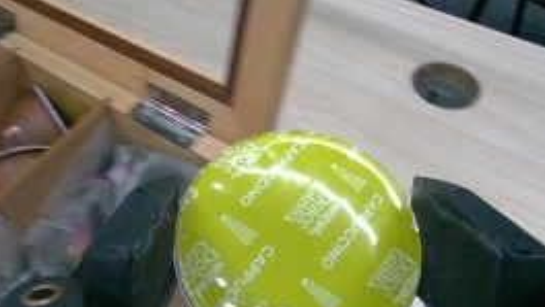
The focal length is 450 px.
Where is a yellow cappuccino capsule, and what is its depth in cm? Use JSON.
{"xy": [296, 244], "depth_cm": 8.0}
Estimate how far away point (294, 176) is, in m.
0.086
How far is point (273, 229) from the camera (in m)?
0.081
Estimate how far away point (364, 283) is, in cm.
7.8
